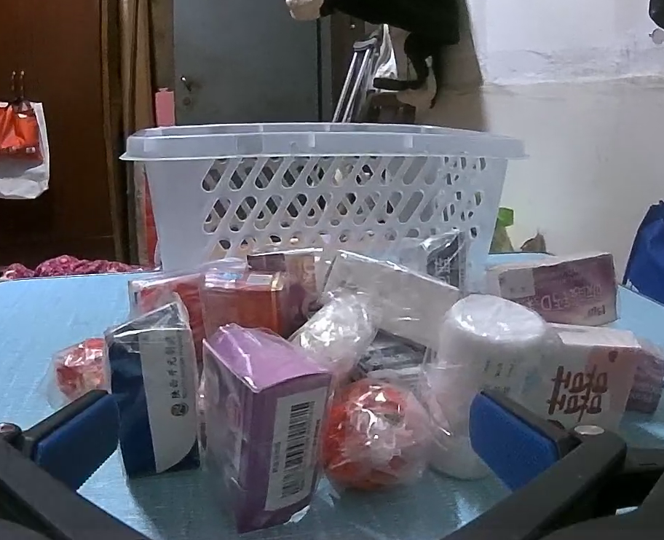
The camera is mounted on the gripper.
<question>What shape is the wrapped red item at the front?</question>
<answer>It is roughly round, like a ball.</answer>
<question>I want to know how far the purple box at <268, 431> is from the camera. Roughly is fine. Spell it out.</question>
<answer>Seventeen centimetres.</answer>
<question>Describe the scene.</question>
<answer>A pile of small boxes and plastic-wrapped items sits on a light blue surface in front of a white plastic basket. Two dark gripper fingers with blue pads reach in from the lower left and right. Behind are a grey door, a brown wooden panel, and a pale wall.</answer>
<question>Farther one, the spot at <25, 257> or the white basket at <323, 198>?</question>
<answer>The spot at <25, 257>.</answer>
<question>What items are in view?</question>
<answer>There are small boxes, plastic-wrapped red items, a white cylindrical item, a white basket, hanging bags and a pair of gripper fingers.</answer>
